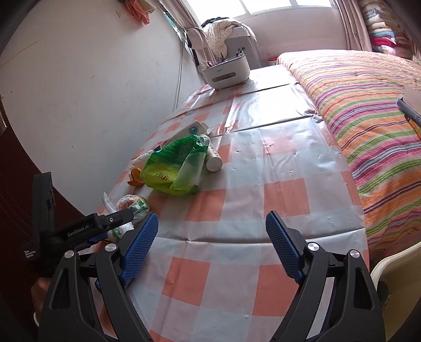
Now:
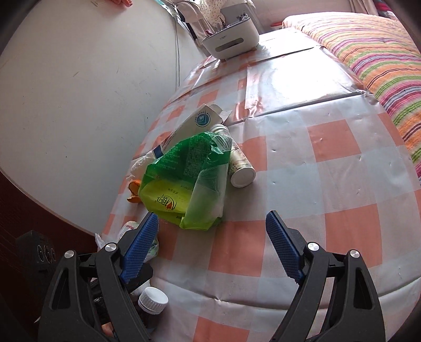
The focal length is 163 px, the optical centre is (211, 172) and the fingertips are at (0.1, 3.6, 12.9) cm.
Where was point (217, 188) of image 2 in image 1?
[197, 165]
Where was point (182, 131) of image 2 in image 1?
[178, 137]
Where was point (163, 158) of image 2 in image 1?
[164, 149]
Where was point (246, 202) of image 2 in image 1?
[214, 179]
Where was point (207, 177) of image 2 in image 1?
[191, 158]
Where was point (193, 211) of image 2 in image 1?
[180, 177]
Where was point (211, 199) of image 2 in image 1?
[192, 172]
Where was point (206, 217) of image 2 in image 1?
[187, 183]
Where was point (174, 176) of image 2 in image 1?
[169, 161]
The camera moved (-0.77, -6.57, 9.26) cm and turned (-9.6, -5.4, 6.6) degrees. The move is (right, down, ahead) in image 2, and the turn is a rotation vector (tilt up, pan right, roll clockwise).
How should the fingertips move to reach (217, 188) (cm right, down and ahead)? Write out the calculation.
In image 1: (197, 165)
Lens distortion: small
Without the rotation = (197, 165) rotated by (9.6, 5.4, -6.6) degrees = (210, 138)
Parallax in y = 138 − 188 = -50 px
Pixels from centre = 138 − 172 = -34 px
Depth = (focal length × move down − pixels from centre × move ahead) / parallax = (163 × (-6.57) − (-34) × 9.26) / (-50) = (-1070.91 − (-314.84)) / (-50) = -756.07 / (-50) = 15.1 cm
Right of the camera = (x − centre x) × depth / focal length = (217 − 211) × 15.1 / 163 = 0.6 cm
Down from the camera = (y − centre y) × depth / focal length = (188 − 172) × 15.1 / 163 = 1.5 cm
Offset = (right, down, depth) − fingertips = (0.6, 1.5, 15.1) − (0.1, 3.6, 12.9) = (0.5, -2.1, 2.2) cm
Between the fingers? no
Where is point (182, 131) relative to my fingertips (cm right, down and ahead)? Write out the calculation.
In image 1: (178, 137)
Lens distortion: small
Without the rotation = (178, 137) rotated by (9.6, 5.4, -6.6) degrees = (187, 111)
Parallax in y = 111 − 131 = -20 px
Pixels from centre = 111 − 172 = -61 px
Depth = (focal length × move down − pixels from centre × move ahead) / parallax = (163 × (-6.57) − (-61) × 9.26) / (-20) = (-1070.91 − (-564.86)) / (-20) = -506.05 / (-20) = 25.3 cm
Right of the camera ≈ -4.7 cm
Down from the camera ≈ -6.5 cm
Offset = (right, down, depth) − fingertips = (-4.7, -6.5, 25.3) − (0.1, 3.6, 12.9) = (-4.8, -10.1, 12.4) cm
Between the fingers? no
